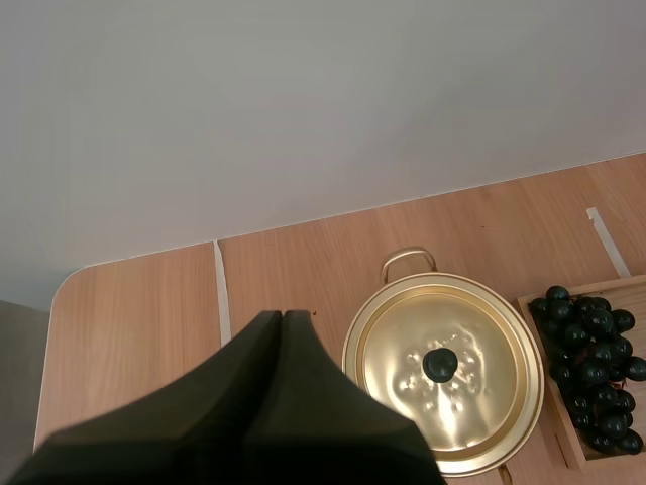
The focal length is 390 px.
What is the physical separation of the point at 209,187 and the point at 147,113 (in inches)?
4.48

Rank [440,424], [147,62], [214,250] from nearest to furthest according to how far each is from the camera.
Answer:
1. [147,62]
2. [440,424]
3. [214,250]

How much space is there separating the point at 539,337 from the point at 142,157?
413 millimetres

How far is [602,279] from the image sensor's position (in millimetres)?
431

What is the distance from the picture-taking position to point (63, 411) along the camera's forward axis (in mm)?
438

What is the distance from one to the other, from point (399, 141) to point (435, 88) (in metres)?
0.07

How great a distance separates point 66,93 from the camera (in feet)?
0.87

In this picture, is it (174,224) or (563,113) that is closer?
(563,113)

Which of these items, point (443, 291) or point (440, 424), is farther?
point (443, 291)

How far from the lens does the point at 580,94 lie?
367 millimetres

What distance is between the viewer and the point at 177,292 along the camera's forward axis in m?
0.48

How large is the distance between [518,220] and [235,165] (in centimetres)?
33.5

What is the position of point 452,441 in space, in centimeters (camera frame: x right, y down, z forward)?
(10.2, 16.6, 32.4)

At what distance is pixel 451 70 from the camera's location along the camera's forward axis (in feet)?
1.01

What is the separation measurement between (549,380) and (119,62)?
1.458ft

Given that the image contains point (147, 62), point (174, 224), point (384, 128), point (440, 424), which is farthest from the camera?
point (174, 224)

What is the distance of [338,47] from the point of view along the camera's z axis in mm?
270

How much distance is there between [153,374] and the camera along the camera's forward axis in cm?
44.4

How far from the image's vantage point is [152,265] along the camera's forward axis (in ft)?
1.65

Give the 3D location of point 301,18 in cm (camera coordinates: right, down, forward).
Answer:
(-1.8, -13.9, 24.4)

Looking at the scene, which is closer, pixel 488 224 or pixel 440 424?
pixel 440 424

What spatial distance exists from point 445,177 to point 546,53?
0.18m

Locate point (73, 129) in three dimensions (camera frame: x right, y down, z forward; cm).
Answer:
(-19.5, -8.5, 29.5)
